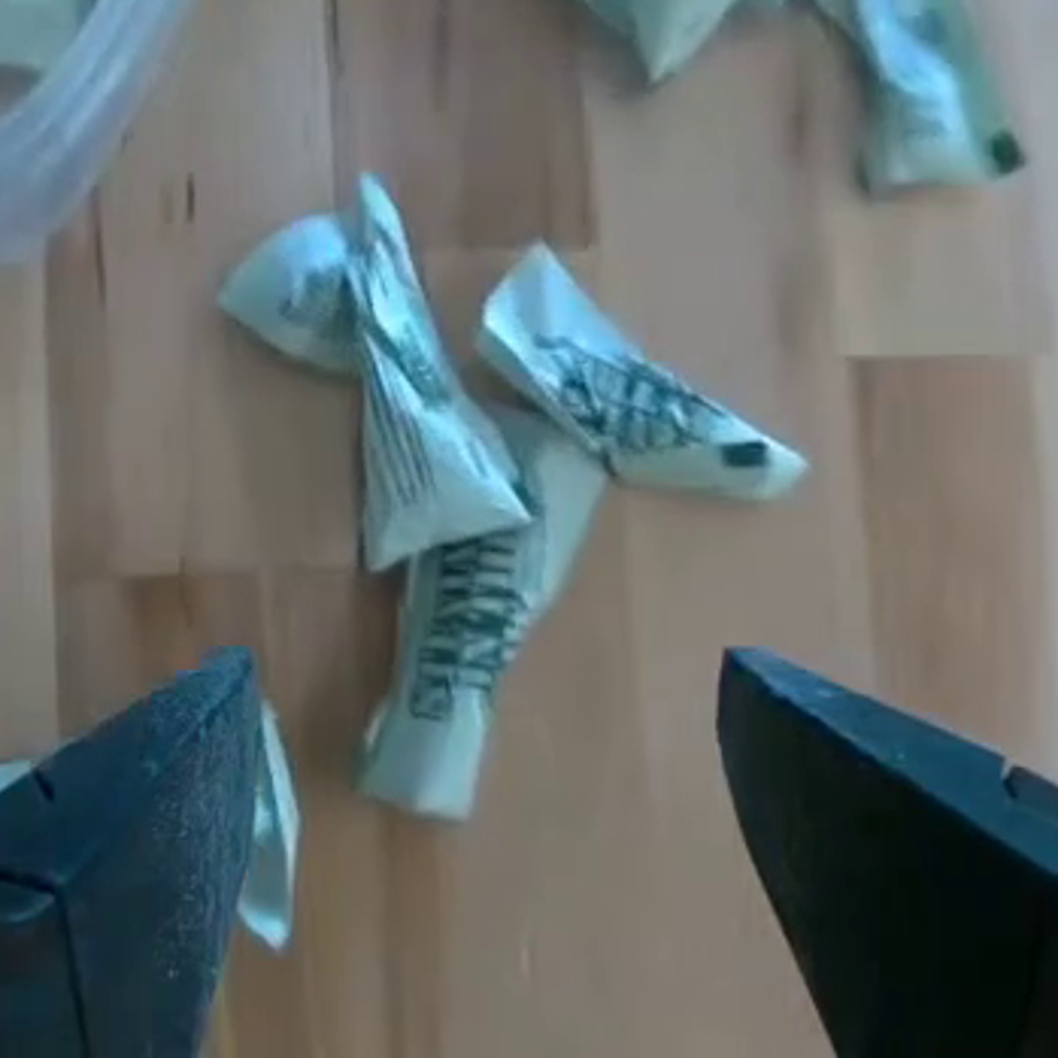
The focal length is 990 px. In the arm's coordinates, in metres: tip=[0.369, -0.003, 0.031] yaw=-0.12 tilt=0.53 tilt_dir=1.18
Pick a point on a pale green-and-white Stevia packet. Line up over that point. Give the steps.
Pale green-and-white Stevia packet: pixel (486, 583)
Going straight down, the gripper lands at: (442, 679)
Error right in the image ≈ 0.006 m
Error up in the image ≈ 0.015 m
Image right, in the arm's axes = (cos(yaw), sin(yaw)) = (cos(-0.12), sin(-0.12)) = (0.993, -0.120)
Image up, in the arm's axes = (-sin(yaw), cos(yaw)) = (0.120, 0.993)
Move = error right × image right + error up × image up = 0.006 × (0.993, -0.120) + 0.015 × (0.120, 0.993) = (0.008, 0.014) m
New position = tip + move = (0.369, -0.003) + (0.008, 0.014) = (0.377, 0.011) m
Length of the move = √(0.008² + 0.014²) = 0.016 m
Lined up before moving (within 0.02 m)? 0.016 < 0.02, so yes
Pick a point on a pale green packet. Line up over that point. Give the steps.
Pale green packet: pixel (935, 143)
Going straight down, the gripper lands at: (442, 679)
Error right in the image ≈ 0.088 m
Error up in the image ≈ 0.093 m
Image right, in the arm's axes = (cos(yaw), sin(yaw)) = (cos(-0.12), sin(-0.12)) = (0.993, -0.120)
Image up, in the arm's axes = (-sin(yaw), cos(yaw)) = (0.120, 0.993)
Move = error right × image right + error up × image up = 0.088 × (0.993, -0.120) + 0.093 × (0.120, 0.993) = (0.099, 0.082) m
New position = tip + move = (0.369, -0.003) + (0.099, 0.082) = (0.468, 0.079) m
Length of the move = √(0.099² + 0.082²) = 0.129 m
Lined up before moving (within 0.02 m)? 0.129 ≥ 0.02, so no
